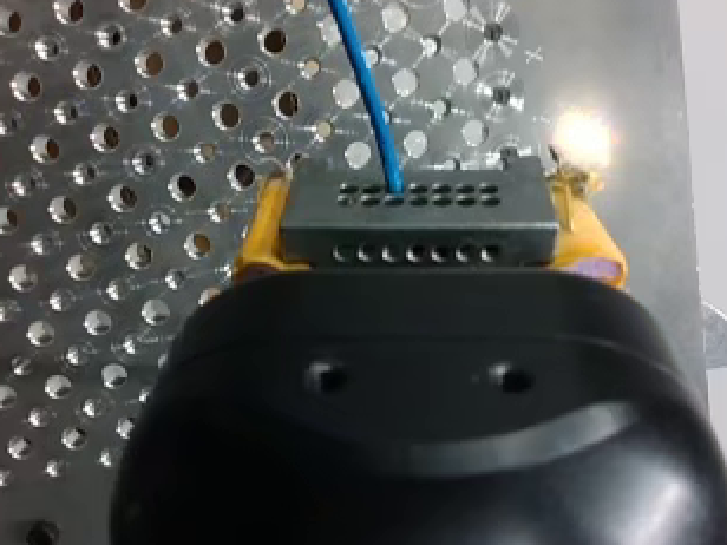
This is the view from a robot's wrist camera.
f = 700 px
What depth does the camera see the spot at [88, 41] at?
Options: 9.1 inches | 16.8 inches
9.1 inches
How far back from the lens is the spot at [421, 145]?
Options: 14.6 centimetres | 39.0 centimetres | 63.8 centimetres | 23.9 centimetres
23.9 centimetres
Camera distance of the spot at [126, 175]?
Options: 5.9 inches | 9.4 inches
9.4 inches
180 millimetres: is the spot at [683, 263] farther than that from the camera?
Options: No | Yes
Yes
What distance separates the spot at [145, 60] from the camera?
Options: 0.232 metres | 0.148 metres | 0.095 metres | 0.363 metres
0.232 metres
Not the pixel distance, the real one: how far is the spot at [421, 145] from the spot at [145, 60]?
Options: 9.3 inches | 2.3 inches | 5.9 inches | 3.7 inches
3.7 inches
